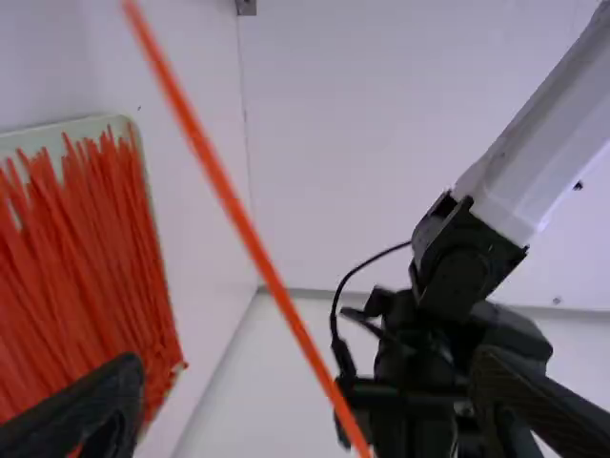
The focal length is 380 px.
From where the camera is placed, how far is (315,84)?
74.2cm

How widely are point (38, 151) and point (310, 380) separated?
59.8 cm

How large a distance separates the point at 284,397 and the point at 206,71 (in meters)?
0.585

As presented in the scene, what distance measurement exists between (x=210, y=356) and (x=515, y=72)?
0.761 m

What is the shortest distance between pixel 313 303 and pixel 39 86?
752 millimetres

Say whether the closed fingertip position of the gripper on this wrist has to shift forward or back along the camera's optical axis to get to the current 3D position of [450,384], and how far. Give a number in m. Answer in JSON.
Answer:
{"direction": "forward", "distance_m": 0.139}

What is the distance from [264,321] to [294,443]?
322 mm

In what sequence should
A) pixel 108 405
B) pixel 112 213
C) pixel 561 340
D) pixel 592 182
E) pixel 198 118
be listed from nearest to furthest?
pixel 108 405 → pixel 112 213 → pixel 198 118 → pixel 592 182 → pixel 561 340

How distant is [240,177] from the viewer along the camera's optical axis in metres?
0.789

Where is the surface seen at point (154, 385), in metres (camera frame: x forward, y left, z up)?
(0.476, 0.194, -0.194)

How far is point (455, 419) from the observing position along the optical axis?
225 mm

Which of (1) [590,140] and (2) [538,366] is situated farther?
(2) [538,366]

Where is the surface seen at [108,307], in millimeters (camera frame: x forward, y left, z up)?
(385, 205, -77)

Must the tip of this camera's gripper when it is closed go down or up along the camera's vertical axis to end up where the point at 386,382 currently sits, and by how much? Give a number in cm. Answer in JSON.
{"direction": "down", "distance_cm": 5.9}

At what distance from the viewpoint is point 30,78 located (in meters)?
0.292

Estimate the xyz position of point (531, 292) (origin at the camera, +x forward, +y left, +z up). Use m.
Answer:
(0.864, -0.525, -0.138)

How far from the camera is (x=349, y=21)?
2.251ft

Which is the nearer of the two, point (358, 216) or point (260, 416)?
point (260, 416)

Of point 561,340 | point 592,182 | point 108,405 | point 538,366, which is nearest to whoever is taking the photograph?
point 108,405

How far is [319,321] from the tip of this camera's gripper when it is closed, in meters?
0.813

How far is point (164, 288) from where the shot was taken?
48.7cm

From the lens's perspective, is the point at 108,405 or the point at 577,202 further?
the point at 577,202

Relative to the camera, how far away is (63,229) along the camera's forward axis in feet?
1.047

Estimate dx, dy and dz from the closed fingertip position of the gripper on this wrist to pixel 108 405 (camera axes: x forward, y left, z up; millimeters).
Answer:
(-18, 42, -1)

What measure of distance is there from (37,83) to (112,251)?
6.57 inches

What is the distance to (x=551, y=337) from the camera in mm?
834

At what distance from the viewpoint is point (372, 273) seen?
35.82 inches
